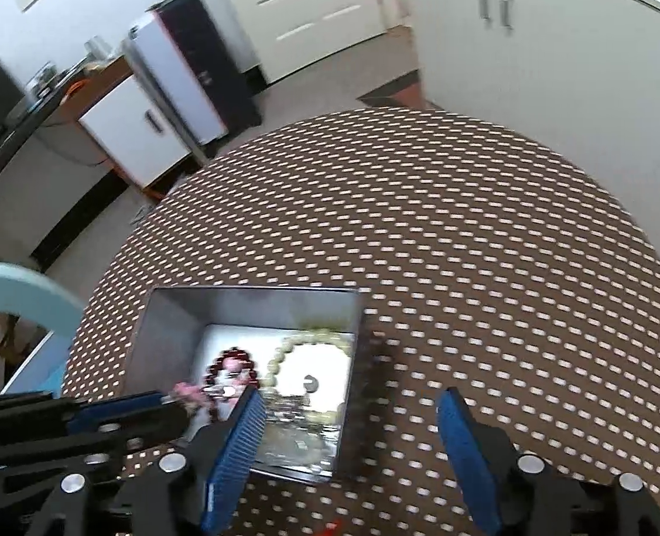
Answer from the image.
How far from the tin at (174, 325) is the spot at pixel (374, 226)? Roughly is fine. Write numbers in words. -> sixteen centimetres
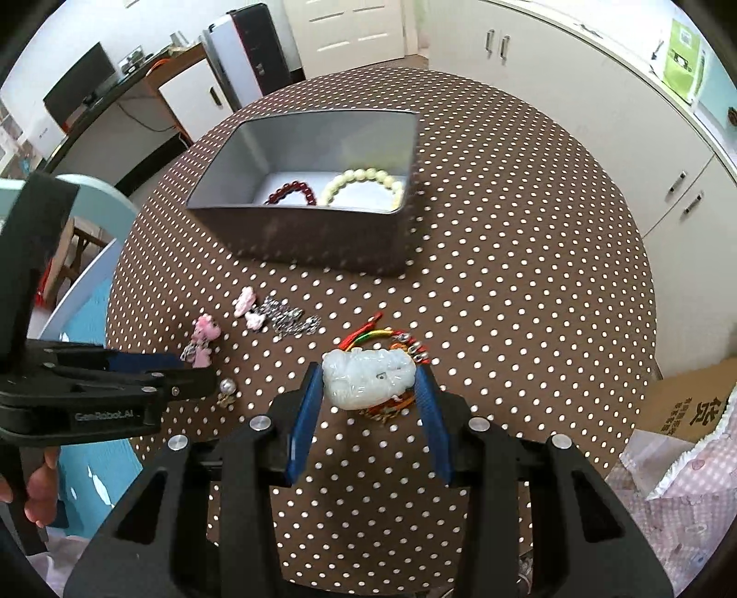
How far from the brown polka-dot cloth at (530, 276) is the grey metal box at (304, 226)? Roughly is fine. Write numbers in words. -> fifteen centimetres
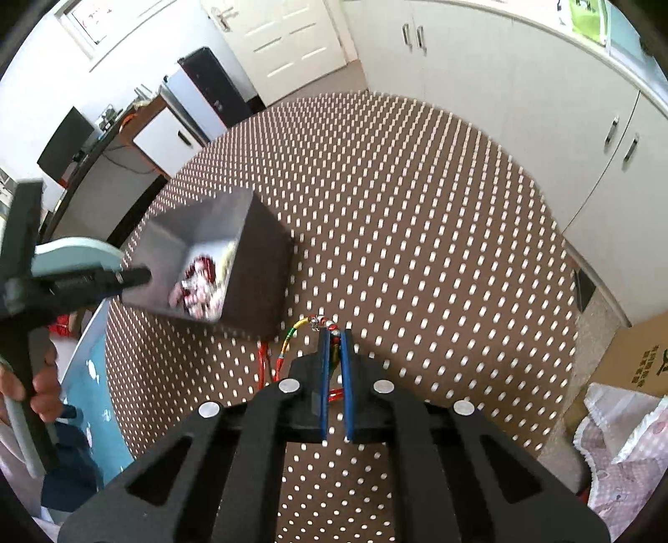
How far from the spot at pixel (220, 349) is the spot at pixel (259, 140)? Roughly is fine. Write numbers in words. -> twenty-six centimetres
